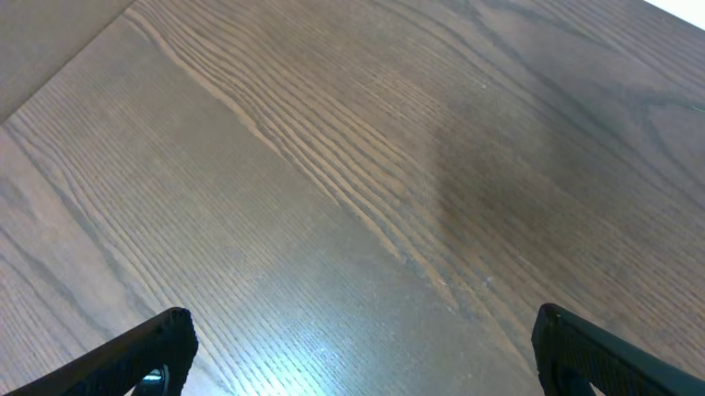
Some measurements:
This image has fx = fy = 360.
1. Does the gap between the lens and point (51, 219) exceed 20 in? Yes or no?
No
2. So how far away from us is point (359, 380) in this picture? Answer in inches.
~11.6 in
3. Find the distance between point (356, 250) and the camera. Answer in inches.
~12.7 in
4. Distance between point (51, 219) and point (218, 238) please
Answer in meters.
~0.188 m
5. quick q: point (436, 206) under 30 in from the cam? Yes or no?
Yes
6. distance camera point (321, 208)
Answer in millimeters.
~336 mm
